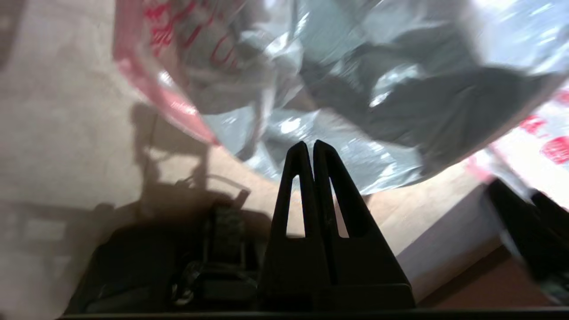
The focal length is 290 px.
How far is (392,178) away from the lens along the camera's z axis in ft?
0.76

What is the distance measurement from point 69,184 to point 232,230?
32.2 cm

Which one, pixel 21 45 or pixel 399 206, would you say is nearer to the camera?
pixel 21 45

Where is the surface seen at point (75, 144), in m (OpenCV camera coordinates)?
(-0.355, -0.037, 0.492)

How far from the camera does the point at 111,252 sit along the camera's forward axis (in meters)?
0.58

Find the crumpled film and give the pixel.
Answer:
[356, 88]

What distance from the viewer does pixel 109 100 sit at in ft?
1.48

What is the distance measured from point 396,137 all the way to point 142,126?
41.9cm

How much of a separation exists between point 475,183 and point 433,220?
151mm

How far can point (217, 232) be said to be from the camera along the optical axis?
0.54 meters

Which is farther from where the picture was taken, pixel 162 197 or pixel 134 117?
pixel 162 197

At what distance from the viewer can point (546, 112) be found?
1.403 feet

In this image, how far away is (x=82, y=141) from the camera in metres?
0.49

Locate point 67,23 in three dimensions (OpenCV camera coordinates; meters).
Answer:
(-0.281, -0.187, 0.376)

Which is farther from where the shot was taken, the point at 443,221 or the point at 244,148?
the point at 443,221

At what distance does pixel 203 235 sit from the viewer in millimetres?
566

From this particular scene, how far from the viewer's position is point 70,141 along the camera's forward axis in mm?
486

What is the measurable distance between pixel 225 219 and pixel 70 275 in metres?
0.49
